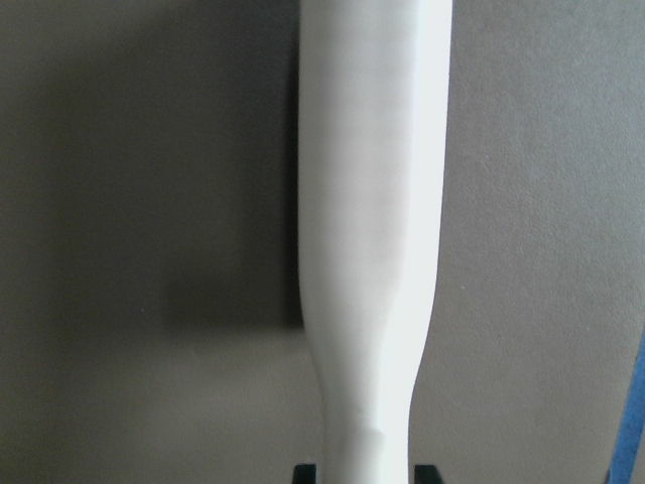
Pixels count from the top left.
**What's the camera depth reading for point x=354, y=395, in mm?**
approximately 117 mm

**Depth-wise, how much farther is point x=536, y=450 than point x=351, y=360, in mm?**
approximately 72 mm

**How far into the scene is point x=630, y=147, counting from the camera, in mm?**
approximately 177 mm

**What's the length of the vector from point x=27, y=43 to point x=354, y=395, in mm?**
approximately 172 mm

